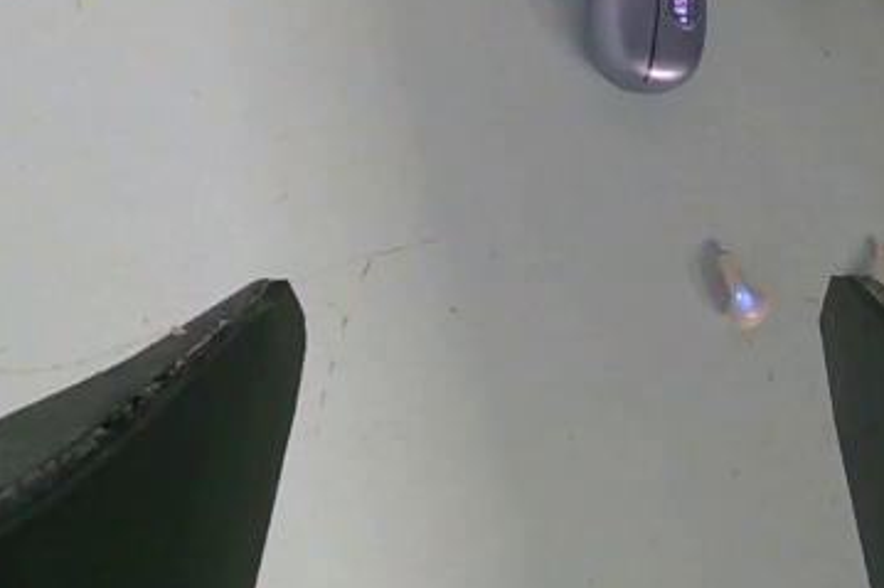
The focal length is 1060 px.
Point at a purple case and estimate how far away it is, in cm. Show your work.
Pixel: (648, 11)
Edge pixels: (587, 9), (705, 9)
Size in the image = 705 − 587 = 118 px
Real size ≈ 4.5 cm
Distance = focal length × real size / size in the image = 1060 × 4.5 / 118 = 40.4 cm
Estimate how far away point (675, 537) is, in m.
0.412
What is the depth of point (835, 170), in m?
0.461
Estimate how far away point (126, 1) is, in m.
0.338
